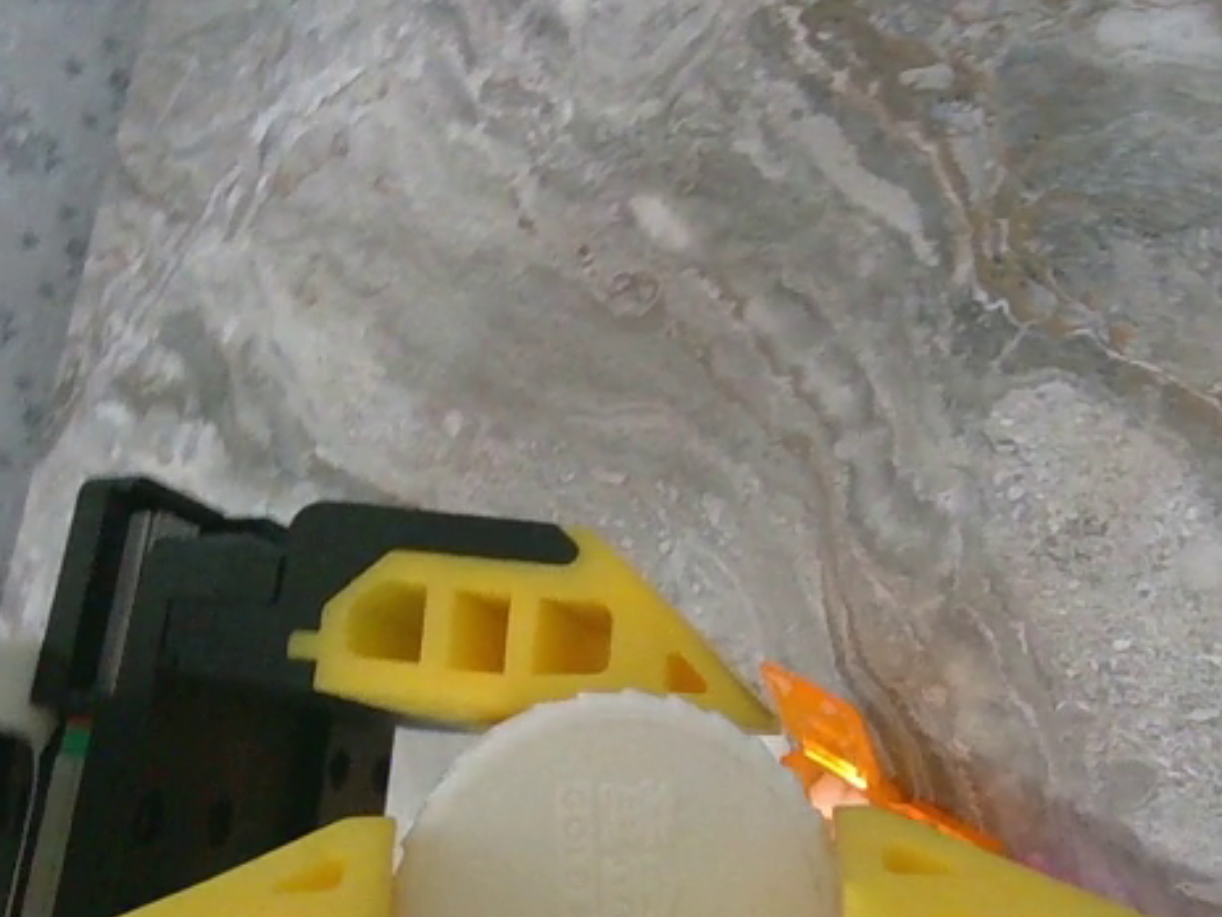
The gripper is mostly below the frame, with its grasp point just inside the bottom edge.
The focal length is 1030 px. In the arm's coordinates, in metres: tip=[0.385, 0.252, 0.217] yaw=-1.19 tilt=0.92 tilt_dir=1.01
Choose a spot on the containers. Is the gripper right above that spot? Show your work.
Containers: pixel (817, 741)
Spot straight below the gripper: (607, 873)
Gap right in the image ≈ -0.062 m, ignoring height (the point only appears right of the landing spot because of the viewpoint)
Gap up in the image ≈ 0.013 m
Image right, in the arm's axes = (cos(yaw), sin(yaw)) = (cos(-1.19), sin(-1.19)) = (0.372, -0.928)
Image up, in the arm's axes = (-sin(yaw), cos(yaw)) = (0.928, 0.372)
Move = gap right · image right + gap up · image up = -0.062 · (0.372, -0.928) + 0.013 · (0.928, 0.372) = (-0.011, 0.062) m
Target = tip + move = (0.385, 0.252) + (-0.011, 0.062) = (0.374, 0.314) m
Distance to move = √((-0.011)² + 0.062²) = 0.063 m
Lined up (within 0.02 m)? 0.063 ≥ 0.02, so no
